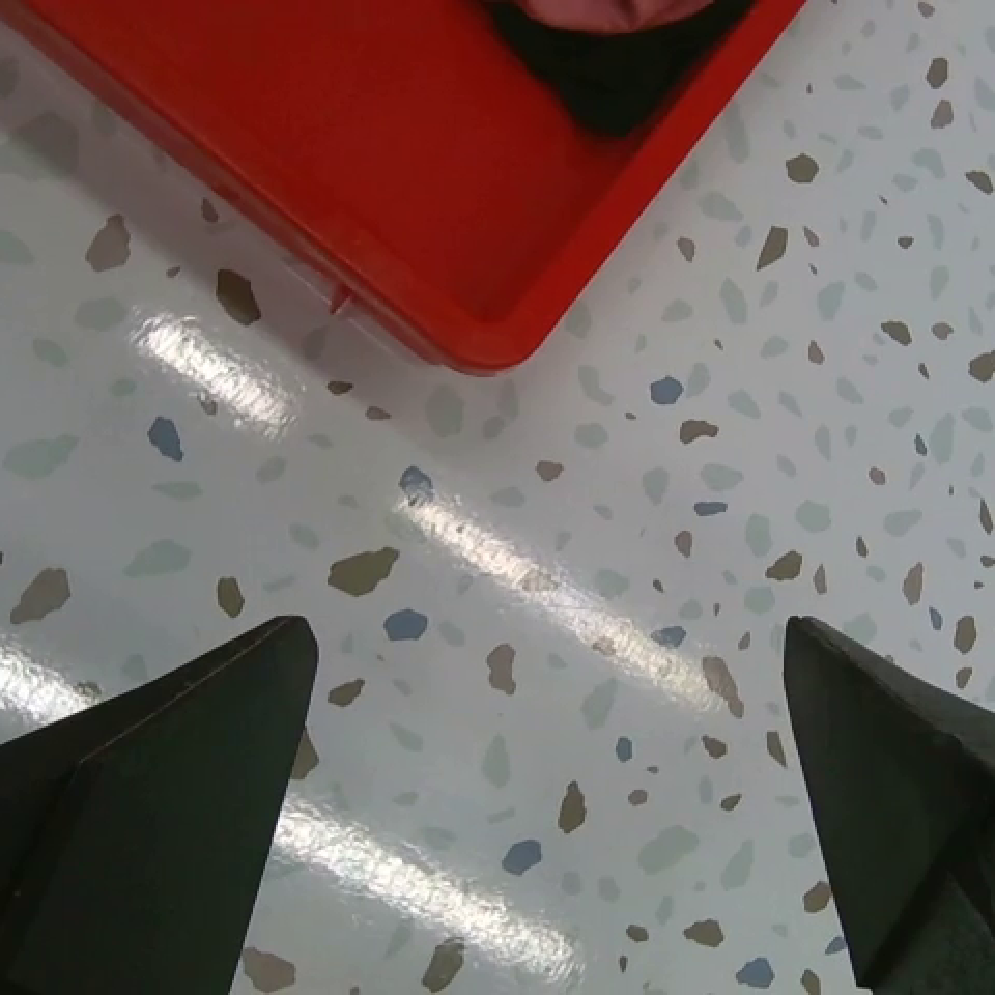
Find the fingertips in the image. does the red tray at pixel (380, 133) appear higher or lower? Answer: Higher.
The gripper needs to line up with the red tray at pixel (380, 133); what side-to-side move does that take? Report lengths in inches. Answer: Left: 2.8 in.
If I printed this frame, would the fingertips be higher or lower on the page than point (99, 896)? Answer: Higher.
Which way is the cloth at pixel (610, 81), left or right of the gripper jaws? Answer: Right.
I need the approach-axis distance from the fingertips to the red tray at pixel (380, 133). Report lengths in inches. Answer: 9.0 in.
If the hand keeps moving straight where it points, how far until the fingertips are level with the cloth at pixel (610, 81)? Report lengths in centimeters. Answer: 25.4 cm.
